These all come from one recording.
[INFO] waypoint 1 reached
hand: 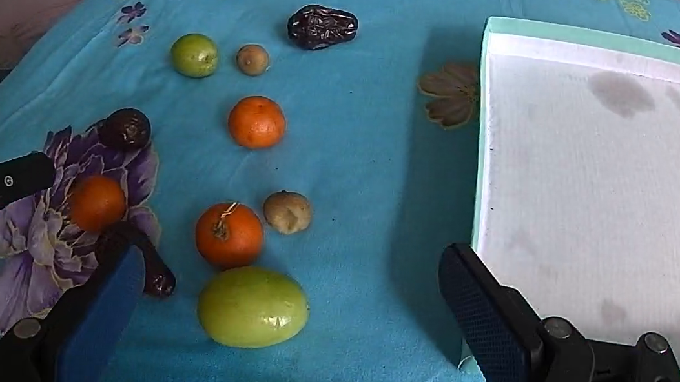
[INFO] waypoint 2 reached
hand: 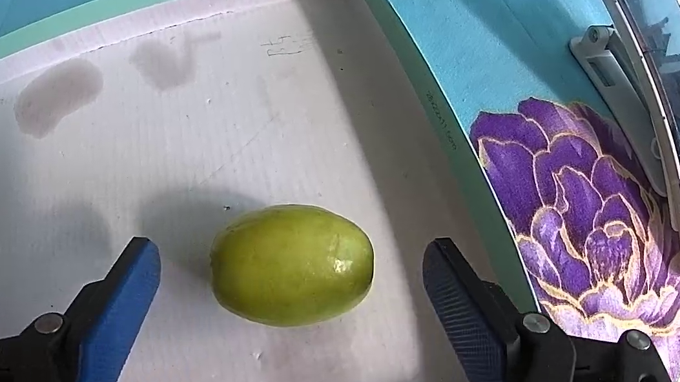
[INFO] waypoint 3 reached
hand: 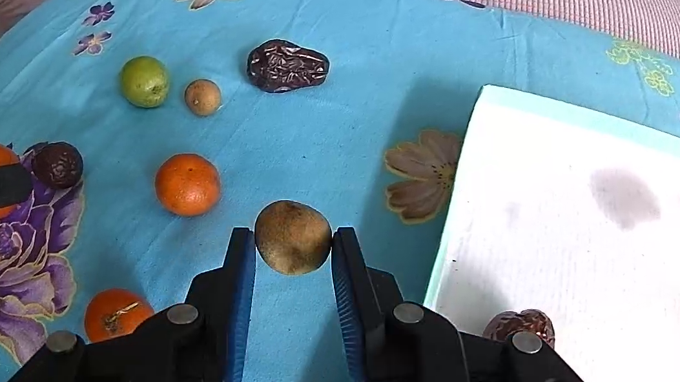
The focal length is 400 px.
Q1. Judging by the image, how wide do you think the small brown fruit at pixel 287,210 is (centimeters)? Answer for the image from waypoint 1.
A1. It measures about 2.6 centimetres.

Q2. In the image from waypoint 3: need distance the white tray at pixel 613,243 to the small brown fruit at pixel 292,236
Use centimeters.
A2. About 18.4 centimetres, straight-line.

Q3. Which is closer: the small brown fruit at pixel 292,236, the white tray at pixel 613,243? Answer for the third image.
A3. The small brown fruit is nearer.

